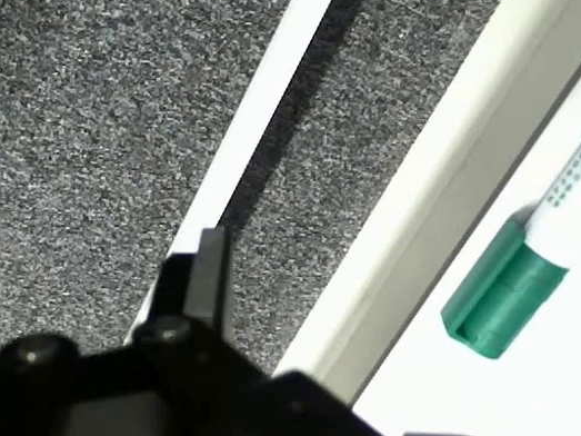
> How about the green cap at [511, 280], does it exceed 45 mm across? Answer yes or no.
No
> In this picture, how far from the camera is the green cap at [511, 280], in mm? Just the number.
210
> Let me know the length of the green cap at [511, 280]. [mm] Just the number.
32
